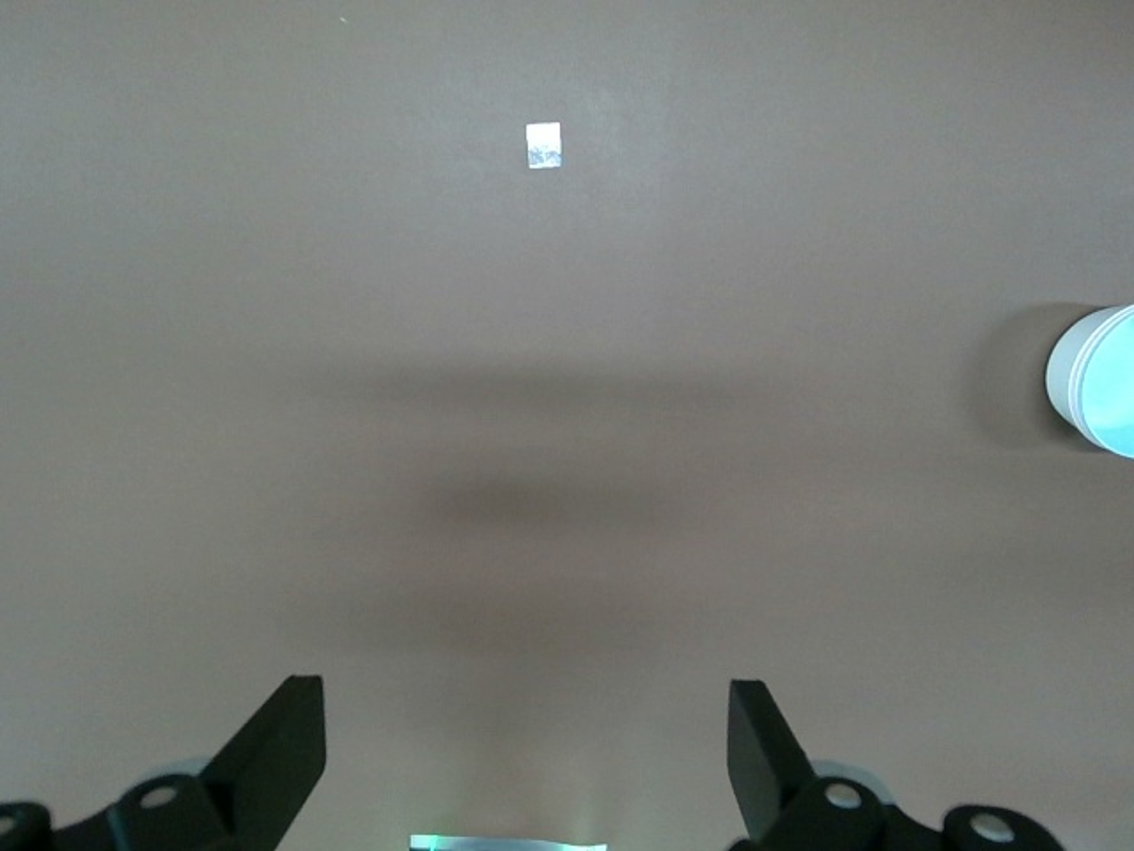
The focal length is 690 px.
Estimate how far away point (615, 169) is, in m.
0.51
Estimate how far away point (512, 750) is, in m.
0.65
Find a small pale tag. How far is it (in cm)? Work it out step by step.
Pixel: (546, 148)
Opposite edges: (543, 123), (543, 167)
Span in pixels = 167 − 123 = 44 px
Real span ≈ 3.1 cm
Distance from the camera = focal length × real span / span in pixels = 690 × 3.1 / 44 = 48.6 cm
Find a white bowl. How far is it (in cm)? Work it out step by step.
Pixel: (1071, 371)
Opposite edges: (1089, 314), (1089, 440)
Span in pixels = 440 − 314 = 126 px
Real span ≈ 9.7 cm
Distance from the camera = focal length × real span / span in pixels = 690 × 9.7 / 126 = 53.1 cm
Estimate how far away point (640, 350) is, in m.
0.55
